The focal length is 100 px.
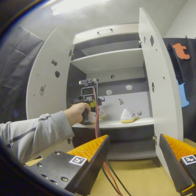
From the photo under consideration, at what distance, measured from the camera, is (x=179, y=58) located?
2.164 feet

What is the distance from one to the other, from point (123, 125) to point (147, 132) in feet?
1.035

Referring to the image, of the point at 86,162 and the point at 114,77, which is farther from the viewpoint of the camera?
the point at 114,77

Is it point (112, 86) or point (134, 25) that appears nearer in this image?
point (134, 25)

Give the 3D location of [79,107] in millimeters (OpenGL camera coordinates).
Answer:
(-75, -41, -382)

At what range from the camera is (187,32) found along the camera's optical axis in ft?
2.132

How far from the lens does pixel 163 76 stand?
7.37 inches

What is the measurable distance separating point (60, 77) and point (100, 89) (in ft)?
1.229

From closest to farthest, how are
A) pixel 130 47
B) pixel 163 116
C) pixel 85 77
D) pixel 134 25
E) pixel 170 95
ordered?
pixel 170 95 < pixel 163 116 < pixel 134 25 < pixel 130 47 < pixel 85 77

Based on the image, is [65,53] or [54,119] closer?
[54,119]

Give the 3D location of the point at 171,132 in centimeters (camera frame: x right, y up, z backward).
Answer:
(15.8, -9.5, -15.6)

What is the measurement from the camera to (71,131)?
0.968 feet

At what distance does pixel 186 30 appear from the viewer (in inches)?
25.96

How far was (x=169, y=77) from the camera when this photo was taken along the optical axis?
0.502 feet

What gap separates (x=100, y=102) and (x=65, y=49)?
44.1cm

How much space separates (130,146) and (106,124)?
0.740 ft

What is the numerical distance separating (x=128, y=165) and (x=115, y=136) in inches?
10.87

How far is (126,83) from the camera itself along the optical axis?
0.724 metres

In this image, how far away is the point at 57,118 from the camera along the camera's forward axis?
0.284m

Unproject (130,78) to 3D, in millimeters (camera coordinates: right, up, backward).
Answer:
(248, 176, -720)

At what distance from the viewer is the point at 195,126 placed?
54.3 centimetres

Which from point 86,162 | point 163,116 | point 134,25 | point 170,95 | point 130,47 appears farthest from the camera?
point 130,47

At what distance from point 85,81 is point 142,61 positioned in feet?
1.448
